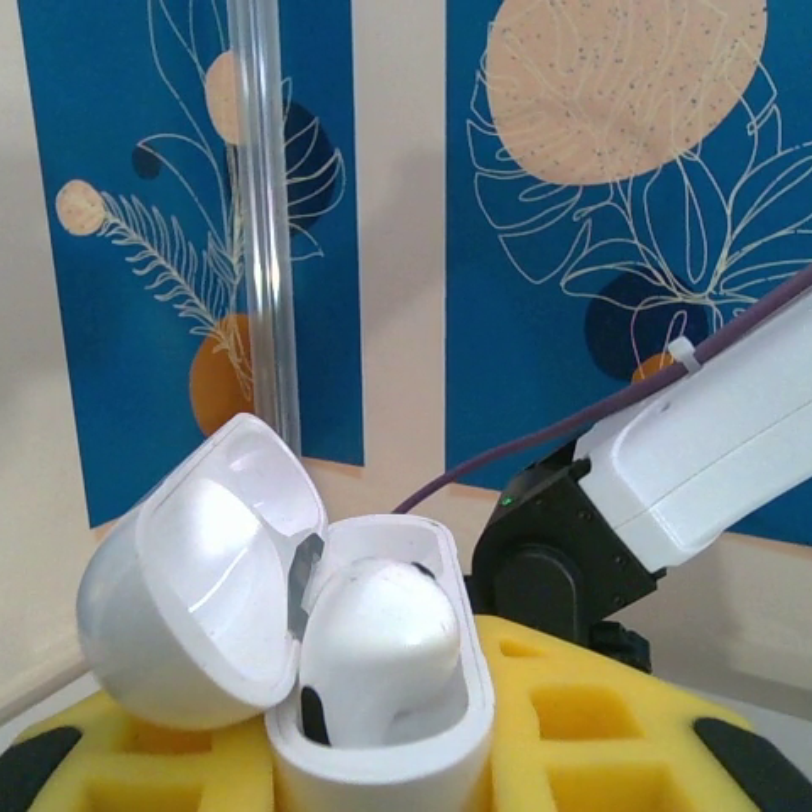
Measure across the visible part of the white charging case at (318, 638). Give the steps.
Physical span ≈ 4.0 cm
Endpoints: (120, 520), (490, 740)
Apparent span = √((490 - 120)² + (740 - 520)²) = 430 px
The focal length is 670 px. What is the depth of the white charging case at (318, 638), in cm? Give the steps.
Depth = focal length · physical span / apparent span = 670 · 4.0 / 430 = 6.2 cm
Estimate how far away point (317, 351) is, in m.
0.829
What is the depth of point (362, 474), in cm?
82.9
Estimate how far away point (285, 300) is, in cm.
82.6
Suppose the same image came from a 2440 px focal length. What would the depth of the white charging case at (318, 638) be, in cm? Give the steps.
Depth = focal length · physical span / apparent span = 2440 · 4.0 / 430 = 22.7 cm
